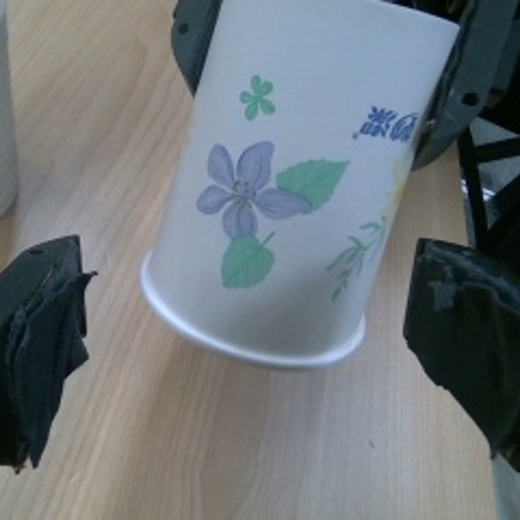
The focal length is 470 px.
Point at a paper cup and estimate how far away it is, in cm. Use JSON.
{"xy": [321, 70], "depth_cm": 9.3}
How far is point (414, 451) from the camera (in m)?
0.22
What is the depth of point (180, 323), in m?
0.12
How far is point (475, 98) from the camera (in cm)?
10.2
